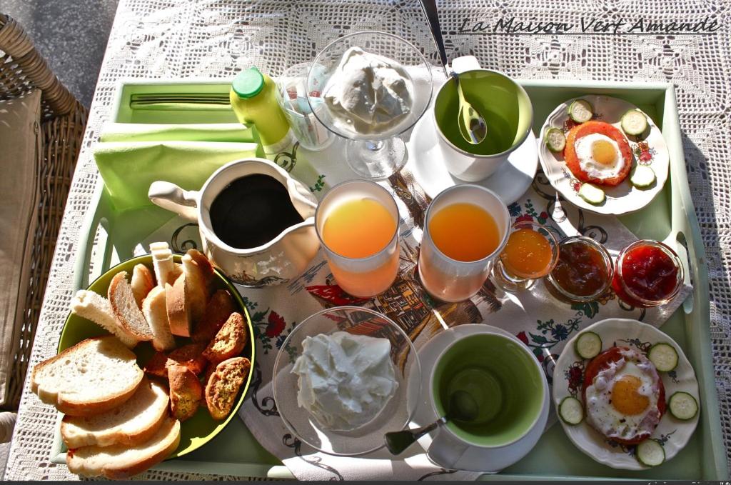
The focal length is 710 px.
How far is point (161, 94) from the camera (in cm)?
76.3
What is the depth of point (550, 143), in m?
0.733
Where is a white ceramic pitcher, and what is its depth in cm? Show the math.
Location: (253, 259)
Edges: (156, 181), (313, 258)
Apparent size = √((313 − 156)² + (258 − 181)²) = 175 px
Real size ≈ 15.8 cm
Depth = focal length × real size / apparent size = 710 × 15.8 / 175 = 64.1 cm
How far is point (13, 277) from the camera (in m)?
0.837
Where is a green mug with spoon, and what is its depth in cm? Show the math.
Location: (492, 397)
Edges: (464, 467), (507, 336)
Apparent size = √((507 − 464)² + (467 − 336)²) = 138 px
Real size ≈ 11.8 cm
Depth = focal length × real size / apparent size = 710 × 11.8 / 138 = 60.7 cm
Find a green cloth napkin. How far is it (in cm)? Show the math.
Location: (160, 164)
Edges: (101, 175), (255, 148)
Apparent size = √((255 − 101)² + (175 − 148)²) = 156 px
Real size ≈ 15.4 cm
Depth = focal length × real size / apparent size = 710 × 15.4 / 156 = 70.1 cm
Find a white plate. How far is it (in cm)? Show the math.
Location: (670, 381)
Edges: (603, 320), (647, 467)
Apparent size = √((647 − 603)² + (467 − 320)²) = 153 px
Real size ≈ 14.4 cm
Depth = focal length × real size / apparent size = 710 × 14.4 / 153 = 66.8 cm
